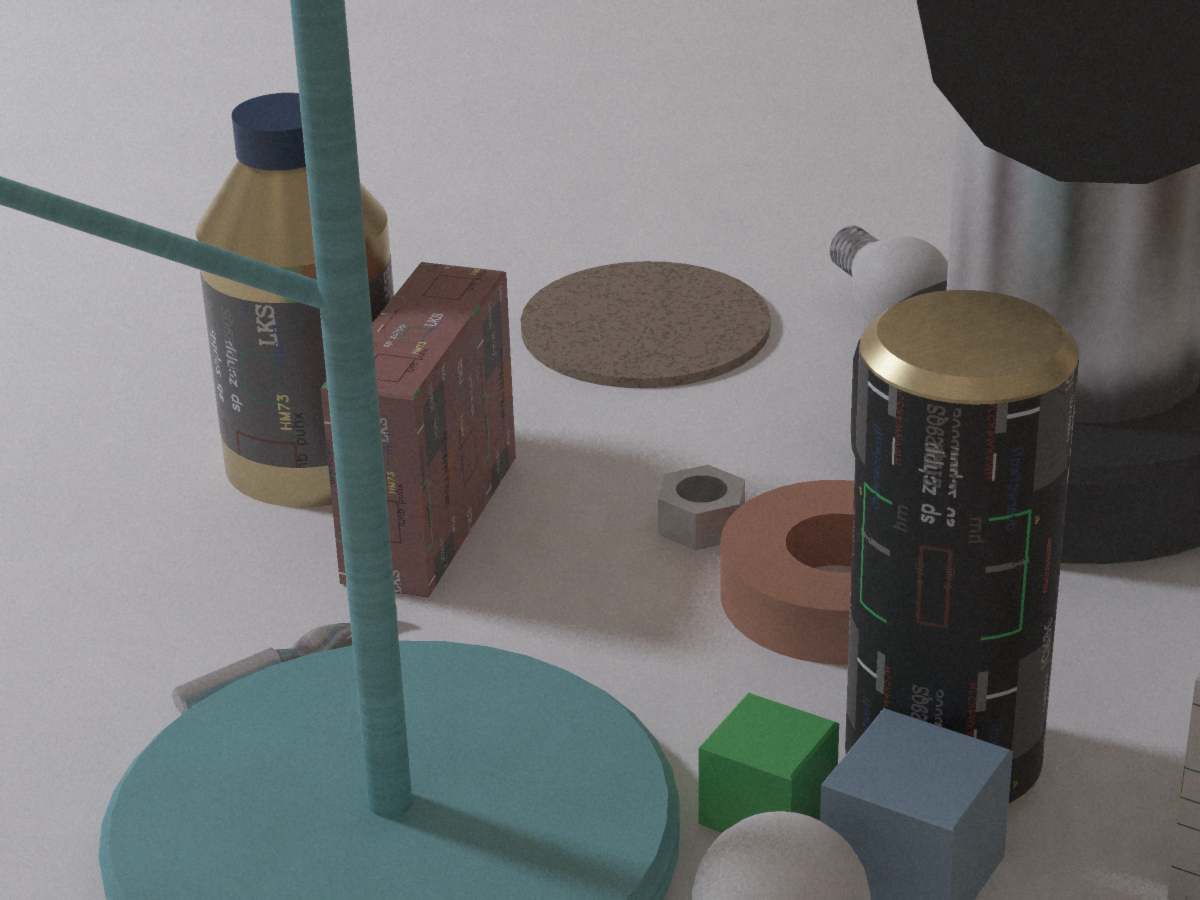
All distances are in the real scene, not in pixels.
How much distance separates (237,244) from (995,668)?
0.274m

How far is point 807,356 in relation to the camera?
0.846 metres

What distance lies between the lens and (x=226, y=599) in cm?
72.4

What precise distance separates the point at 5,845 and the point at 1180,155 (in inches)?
14.65

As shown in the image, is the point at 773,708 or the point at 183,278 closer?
the point at 773,708

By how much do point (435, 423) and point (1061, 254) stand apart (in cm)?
19.3

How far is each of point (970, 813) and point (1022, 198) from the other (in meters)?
0.209

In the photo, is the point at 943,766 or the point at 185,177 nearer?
the point at 943,766

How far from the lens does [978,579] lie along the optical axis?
58.3 cm

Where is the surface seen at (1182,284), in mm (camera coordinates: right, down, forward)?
(176, -50, 716)

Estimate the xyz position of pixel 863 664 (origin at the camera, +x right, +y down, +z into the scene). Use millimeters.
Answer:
(68, 56, 615)

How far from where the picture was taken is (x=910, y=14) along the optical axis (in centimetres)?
113.1

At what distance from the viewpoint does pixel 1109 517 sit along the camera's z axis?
2.346 feet

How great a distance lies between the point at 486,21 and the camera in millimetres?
1137

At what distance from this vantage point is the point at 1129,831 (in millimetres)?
621

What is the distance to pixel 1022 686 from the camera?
60.6 cm

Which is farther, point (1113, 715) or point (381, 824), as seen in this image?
point (1113, 715)
